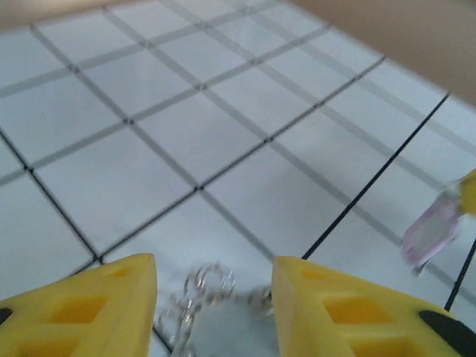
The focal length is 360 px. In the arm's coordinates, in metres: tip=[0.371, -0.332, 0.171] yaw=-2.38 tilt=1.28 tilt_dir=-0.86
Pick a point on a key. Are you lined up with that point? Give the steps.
Key: at (433, 229)
Going straight down, the gripper lands: below the image
Error right in the image ~ 0.134 m
Error up in the image ~ 0.065 m
Image right, in the arm's axes = (cos(yaw), sin(yaw)) = (cos(-2.38), sin(-2.38)) = (-0.724, -0.690)
Image up, in the arm's axes = (-sin(yaw), cos(yaw)) = (0.690, -0.724)
Move = error right * image right + error up * image up = 0.134 * (-0.724, -0.690) + 0.065 * (0.690, -0.724) = (-0.052, -0.140) m
New position = tip + move = (0.371, -0.332) + (-0.052, -0.140) = (0.319, -0.472) m
Length of the move = sqrt((-0.052)**2 + (-0.140)**2) = 0.149 m
Lined up (within 0.02 m)? 0.149 >= 0.02, so no
